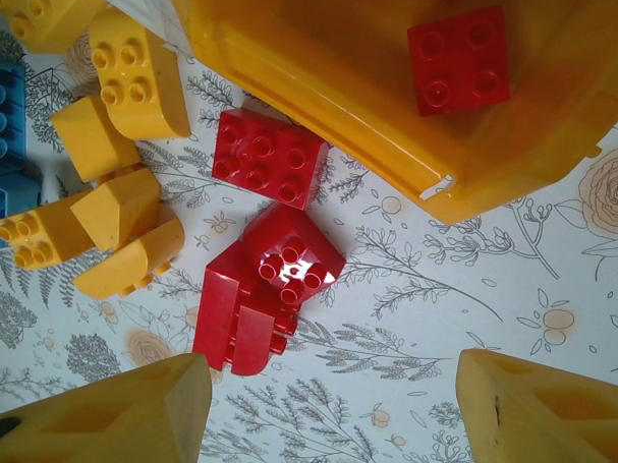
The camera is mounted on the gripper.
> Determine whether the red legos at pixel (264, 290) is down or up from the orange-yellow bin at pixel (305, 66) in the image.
down
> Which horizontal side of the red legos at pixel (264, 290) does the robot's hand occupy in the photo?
right
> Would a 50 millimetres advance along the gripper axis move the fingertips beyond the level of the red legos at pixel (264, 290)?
no
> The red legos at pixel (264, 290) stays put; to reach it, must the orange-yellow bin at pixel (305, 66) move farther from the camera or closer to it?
farther
